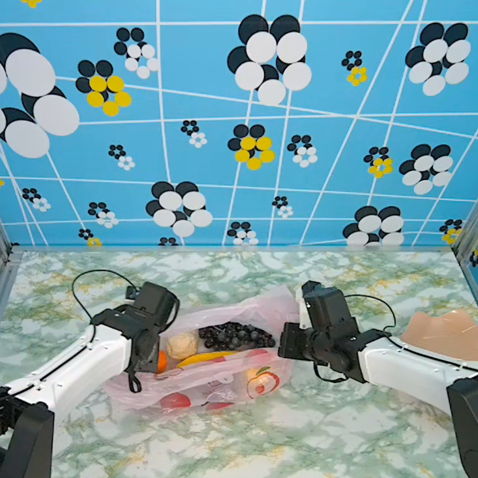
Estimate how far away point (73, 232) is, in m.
1.23
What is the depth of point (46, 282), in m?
1.16
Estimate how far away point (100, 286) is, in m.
1.16
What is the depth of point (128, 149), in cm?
105.4
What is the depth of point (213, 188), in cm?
113.7
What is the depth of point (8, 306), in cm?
111.7
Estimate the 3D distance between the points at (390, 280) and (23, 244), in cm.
93.3
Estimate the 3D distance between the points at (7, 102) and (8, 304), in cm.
44.4
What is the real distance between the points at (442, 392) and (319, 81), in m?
0.65
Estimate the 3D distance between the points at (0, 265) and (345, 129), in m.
0.90
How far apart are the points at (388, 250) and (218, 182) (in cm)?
48.7
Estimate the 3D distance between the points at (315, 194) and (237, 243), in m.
0.23
